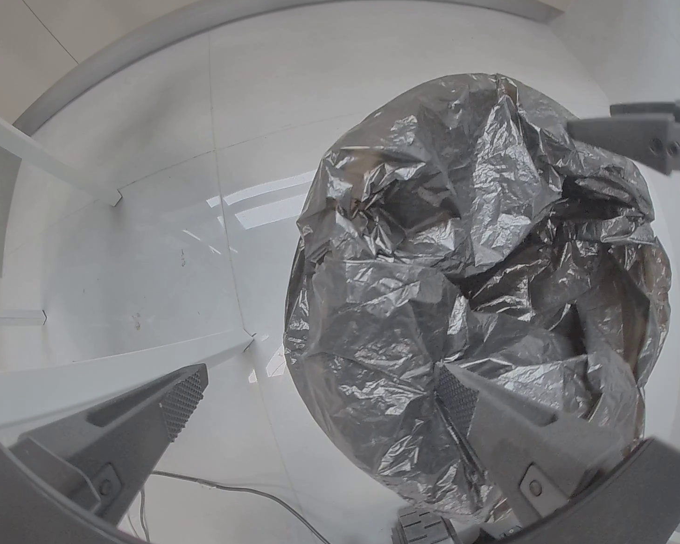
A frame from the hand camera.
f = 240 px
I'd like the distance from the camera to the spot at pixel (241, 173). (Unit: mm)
354

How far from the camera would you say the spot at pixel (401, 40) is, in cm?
41.6

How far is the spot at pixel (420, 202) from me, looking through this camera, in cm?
9.8

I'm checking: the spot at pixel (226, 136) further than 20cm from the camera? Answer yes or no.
yes

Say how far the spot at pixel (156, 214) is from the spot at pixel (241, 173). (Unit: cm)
16.9

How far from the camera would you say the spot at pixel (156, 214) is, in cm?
33.9

